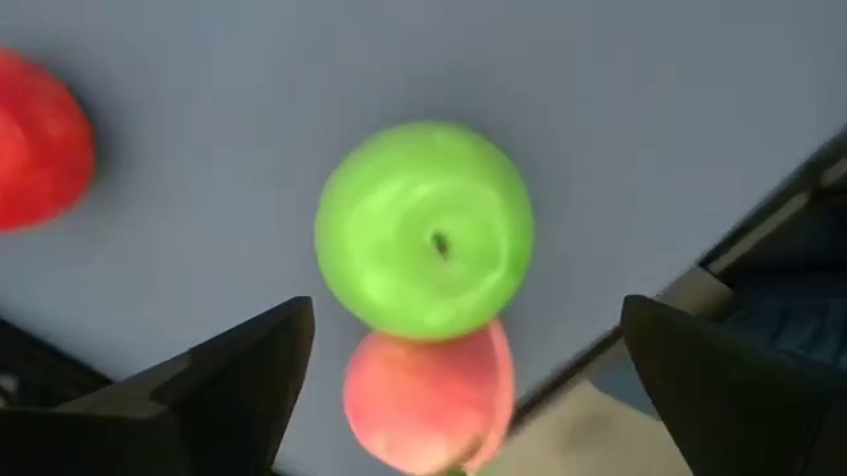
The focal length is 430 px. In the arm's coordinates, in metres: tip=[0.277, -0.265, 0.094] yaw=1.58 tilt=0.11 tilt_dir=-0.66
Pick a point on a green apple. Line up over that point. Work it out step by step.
Green apple: at (424, 228)
Going straight down, the gripper lands at: (465, 261)
Gap right in the picture ≈ -0.014 m
Gap up in the picture ≈ 0.011 m
Picture right, in the arm's axes = (cos(yaw), sin(yaw)) = (cos(1.58), sin(1.58)) = (-0.009, 1.000)
Picture up, in the arm's axes = (-sin(yaw), cos(yaw)) = (-1.000, -0.009)
Move = gap right · picture right + gap up · picture up = -0.014 · (-0.009, 1.000) + 0.011 · (-1.000, -0.009) = (-0.011, -0.014) m
Target = tip + move = (0.277, -0.265) + (-0.011, -0.014) = (0.266, -0.279) m
Distance to move = √((-0.011)² + (-0.014)²) = 0.018 m
Already lined up (within 0.02 m)? 0.018 < 0.02, so yes
